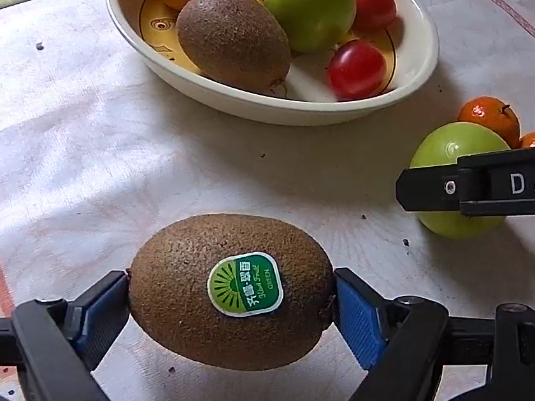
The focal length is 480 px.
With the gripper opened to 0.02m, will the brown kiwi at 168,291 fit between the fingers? nope
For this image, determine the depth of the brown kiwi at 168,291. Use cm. The brown kiwi at 168,291 sits about 12.8cm away.
